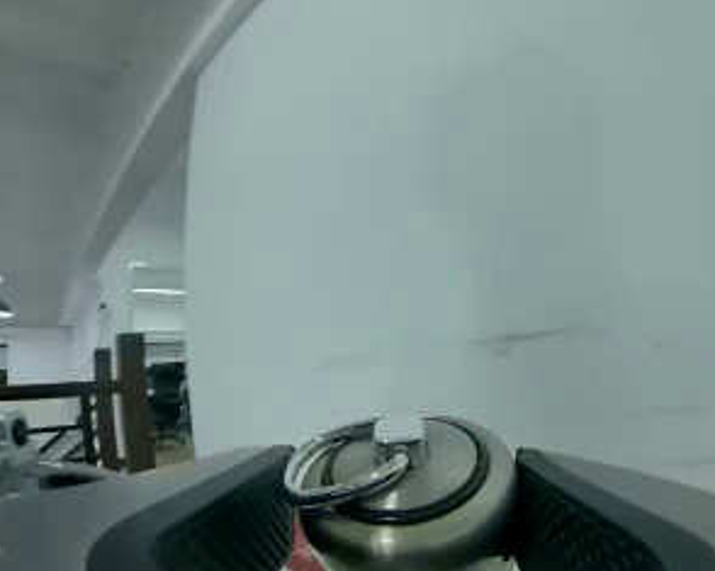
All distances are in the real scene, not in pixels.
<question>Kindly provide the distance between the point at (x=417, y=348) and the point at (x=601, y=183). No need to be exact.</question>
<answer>12 in</answer>
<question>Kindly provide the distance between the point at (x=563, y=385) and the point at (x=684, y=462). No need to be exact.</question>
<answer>6 in</answer>
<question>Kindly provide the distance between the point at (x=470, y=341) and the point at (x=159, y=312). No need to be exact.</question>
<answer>191 in</answer>
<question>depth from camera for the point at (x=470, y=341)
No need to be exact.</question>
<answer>17 in</answer>
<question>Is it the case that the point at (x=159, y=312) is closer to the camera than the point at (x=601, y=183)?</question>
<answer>no</answer>
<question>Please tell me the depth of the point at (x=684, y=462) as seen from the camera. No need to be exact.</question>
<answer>10 in</answer>
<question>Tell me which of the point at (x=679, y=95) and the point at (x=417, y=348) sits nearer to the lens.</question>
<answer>the point at (x=679, y=95)</answer>
